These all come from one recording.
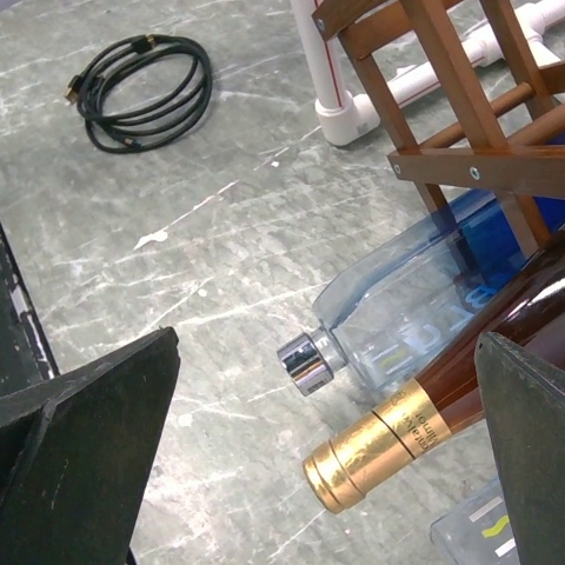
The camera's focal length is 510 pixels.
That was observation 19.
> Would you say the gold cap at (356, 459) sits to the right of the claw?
Yes.
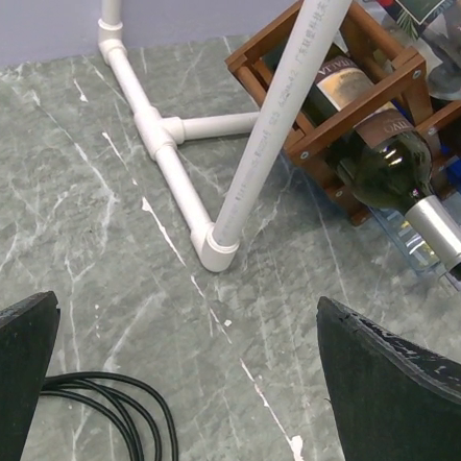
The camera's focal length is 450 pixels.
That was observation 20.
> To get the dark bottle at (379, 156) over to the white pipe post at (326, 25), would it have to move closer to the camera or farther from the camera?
Closer.
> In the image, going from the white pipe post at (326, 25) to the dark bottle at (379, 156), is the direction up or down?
Down.
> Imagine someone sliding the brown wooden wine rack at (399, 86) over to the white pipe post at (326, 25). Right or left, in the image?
Left.
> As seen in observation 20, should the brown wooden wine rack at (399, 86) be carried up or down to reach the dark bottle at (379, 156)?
Down.
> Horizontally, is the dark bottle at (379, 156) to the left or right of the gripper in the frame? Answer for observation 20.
Right.
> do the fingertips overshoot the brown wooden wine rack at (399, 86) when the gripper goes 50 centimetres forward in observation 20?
Yes.
